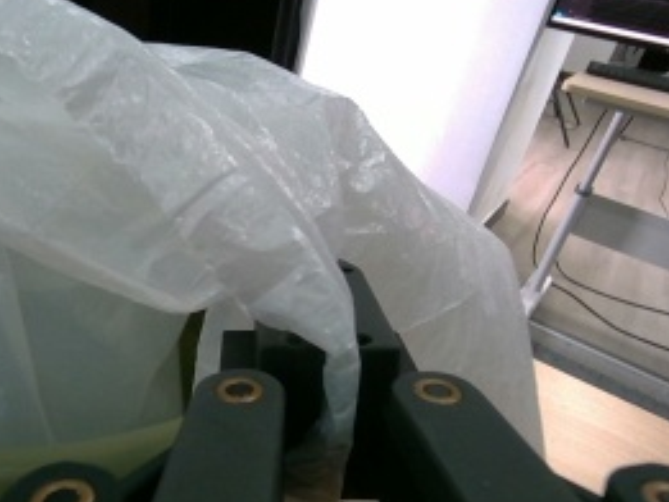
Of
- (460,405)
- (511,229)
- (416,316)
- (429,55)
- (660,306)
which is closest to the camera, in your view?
(460,405)

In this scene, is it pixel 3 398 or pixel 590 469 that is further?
pixel 590 469

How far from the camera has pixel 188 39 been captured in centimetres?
150.0

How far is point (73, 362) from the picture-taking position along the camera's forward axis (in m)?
0.126

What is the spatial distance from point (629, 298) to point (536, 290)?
42.8 centimetres

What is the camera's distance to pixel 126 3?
4.682 feet

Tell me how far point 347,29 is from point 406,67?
8.84 inches

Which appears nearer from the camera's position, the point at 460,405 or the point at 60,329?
the point at 460,405

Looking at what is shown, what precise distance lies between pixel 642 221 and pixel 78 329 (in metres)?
1.908

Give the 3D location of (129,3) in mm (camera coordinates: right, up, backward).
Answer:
(-545, 659, -1433)

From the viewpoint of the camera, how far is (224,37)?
1.474m

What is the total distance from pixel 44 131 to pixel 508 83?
5.679 feet

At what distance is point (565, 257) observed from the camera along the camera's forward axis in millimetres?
2307

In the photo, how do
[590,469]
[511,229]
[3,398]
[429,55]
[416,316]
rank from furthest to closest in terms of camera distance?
[511,229], [429,55], [590,469], [416,316], [3,398]

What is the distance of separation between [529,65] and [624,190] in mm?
1761

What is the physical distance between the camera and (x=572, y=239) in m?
2.475

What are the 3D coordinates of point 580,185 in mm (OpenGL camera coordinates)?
(722, 193, -1784)

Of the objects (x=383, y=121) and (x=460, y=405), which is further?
(x=383, y=121)

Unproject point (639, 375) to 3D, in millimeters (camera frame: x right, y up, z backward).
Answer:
(865, -360, -1721)

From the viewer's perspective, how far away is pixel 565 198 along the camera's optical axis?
290.6 centimetres

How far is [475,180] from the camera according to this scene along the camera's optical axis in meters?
1.831

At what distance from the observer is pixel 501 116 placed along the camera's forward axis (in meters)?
1.733

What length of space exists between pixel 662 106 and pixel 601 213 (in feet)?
1.589
